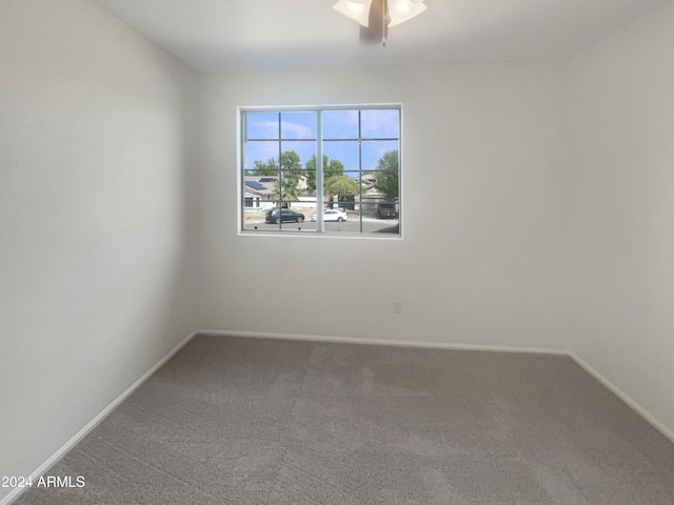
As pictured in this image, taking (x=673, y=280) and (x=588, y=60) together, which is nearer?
(x=673, y=280)

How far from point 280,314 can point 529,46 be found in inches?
111

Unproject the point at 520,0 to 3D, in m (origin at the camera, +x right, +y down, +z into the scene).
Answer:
(0.98, -1.35, 1.87)

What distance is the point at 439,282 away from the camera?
2943 mm

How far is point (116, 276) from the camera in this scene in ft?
7.02

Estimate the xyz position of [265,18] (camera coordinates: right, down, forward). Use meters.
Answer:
(-0.42, -1.39, 2.07)

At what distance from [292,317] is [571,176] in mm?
2540

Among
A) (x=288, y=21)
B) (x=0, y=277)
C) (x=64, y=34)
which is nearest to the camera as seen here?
(x=0, y=277)

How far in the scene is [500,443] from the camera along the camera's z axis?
183 centimetres

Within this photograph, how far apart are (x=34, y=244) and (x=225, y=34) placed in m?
1.69

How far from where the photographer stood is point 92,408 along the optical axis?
197cm

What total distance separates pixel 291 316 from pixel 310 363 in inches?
22.1

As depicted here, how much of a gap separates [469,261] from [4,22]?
3.03m

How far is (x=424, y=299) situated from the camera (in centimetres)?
298

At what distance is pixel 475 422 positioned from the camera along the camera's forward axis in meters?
2.00

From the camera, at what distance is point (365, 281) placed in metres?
3.03

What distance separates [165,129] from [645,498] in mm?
3455

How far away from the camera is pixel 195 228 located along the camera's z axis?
3.11m

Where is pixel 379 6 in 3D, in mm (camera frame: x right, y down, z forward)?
(184, -1060, 1509)

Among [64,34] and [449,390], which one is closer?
[64,34]

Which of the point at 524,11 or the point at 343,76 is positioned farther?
the point at 343,76

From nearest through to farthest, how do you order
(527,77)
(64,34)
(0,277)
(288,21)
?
(0,277), (64,34), (288,21), (527,77)

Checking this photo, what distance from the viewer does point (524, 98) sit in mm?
2729
